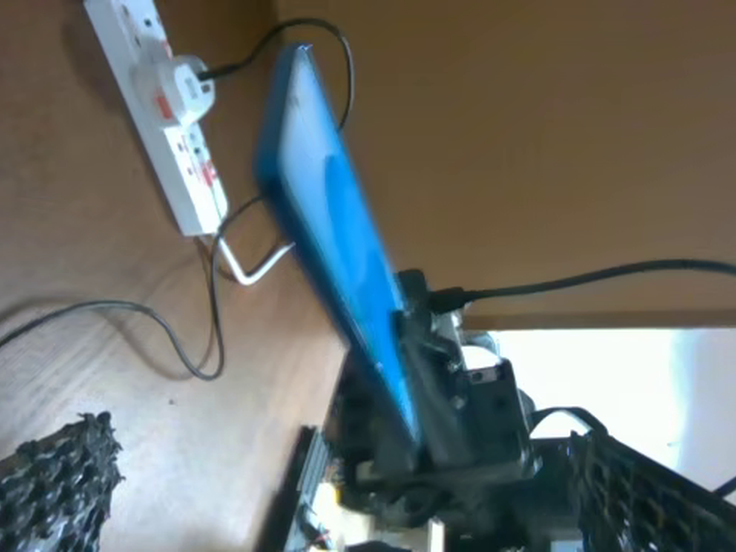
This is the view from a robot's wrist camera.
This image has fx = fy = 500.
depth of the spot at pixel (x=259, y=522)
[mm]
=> 546 millimeters
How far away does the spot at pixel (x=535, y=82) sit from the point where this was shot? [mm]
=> 690 millimeters
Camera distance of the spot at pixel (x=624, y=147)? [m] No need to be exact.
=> 0.71 meters
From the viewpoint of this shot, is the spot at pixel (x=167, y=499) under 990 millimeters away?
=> Yes
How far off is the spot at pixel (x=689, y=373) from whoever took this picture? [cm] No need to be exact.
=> 256 centimeters
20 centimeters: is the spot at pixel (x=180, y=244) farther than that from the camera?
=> Yes
